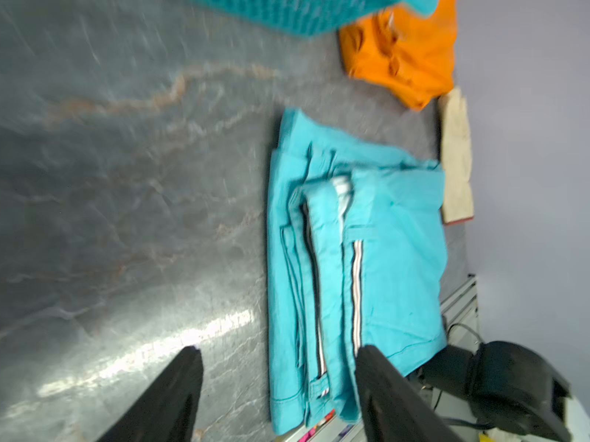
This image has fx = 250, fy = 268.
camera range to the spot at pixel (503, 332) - 0.608 meters
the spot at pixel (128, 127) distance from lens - 0.145 meters
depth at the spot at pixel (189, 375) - 0.085 meters
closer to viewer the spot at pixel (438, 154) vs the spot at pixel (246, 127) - the spot at pixel (246, 127)
